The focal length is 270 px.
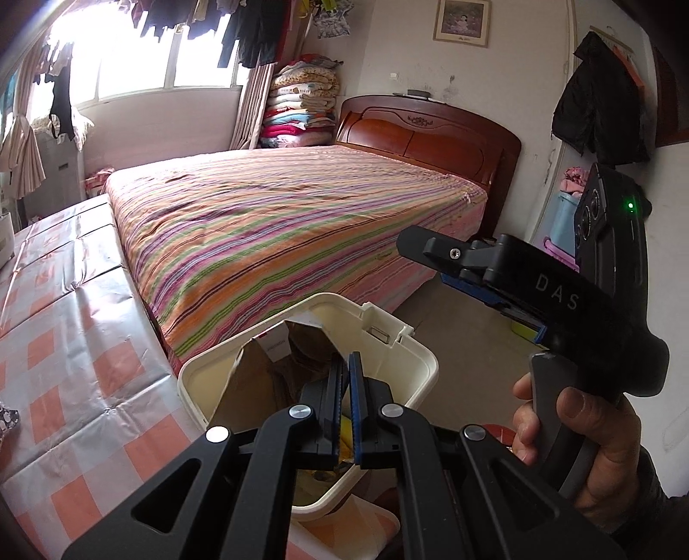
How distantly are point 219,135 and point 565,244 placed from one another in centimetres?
306.5

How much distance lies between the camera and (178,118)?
1.78m

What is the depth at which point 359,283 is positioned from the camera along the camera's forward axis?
0.60 m

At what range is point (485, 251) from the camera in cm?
8.9

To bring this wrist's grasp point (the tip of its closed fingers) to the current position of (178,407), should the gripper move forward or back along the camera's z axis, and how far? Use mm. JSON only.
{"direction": "forward", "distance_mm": 41}

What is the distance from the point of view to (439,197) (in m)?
1.04

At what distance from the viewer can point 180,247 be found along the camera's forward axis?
0.37 metres

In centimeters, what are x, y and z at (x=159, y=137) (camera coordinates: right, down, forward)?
(-176.8, -149.0, 174.2)

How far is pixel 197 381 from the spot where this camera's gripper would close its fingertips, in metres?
0.16

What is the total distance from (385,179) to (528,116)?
4.723ft

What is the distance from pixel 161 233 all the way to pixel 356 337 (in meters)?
0.40

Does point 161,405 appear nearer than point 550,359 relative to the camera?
No

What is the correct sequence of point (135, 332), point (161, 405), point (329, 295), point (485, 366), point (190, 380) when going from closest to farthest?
point (161, 405) < point (190, 380) < point (135, 332) < point (329, 295) < point (485, 366)

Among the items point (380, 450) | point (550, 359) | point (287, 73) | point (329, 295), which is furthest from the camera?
point (287, 73)

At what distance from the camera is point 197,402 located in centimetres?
19.2

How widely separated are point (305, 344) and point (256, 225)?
0.39 meters

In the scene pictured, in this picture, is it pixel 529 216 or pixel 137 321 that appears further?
pixel 529 216

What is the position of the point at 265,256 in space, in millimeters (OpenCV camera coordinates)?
(-120, -55, 386)

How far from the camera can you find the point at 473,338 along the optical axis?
1.04 m

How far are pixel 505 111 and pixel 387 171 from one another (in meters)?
1.20

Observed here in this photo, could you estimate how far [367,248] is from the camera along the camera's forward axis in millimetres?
580

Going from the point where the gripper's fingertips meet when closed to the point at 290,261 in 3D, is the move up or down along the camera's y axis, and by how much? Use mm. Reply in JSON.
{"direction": "up", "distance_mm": 84}

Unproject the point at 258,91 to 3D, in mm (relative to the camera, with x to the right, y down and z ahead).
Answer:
(-901, -2100, 2065)

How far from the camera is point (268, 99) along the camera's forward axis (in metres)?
2.17

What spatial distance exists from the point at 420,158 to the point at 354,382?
7.036 ft

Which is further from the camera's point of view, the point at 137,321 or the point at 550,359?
the point at 137,321

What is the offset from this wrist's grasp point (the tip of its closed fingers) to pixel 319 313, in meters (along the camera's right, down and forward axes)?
(-0.030, -0.010, 0.187)
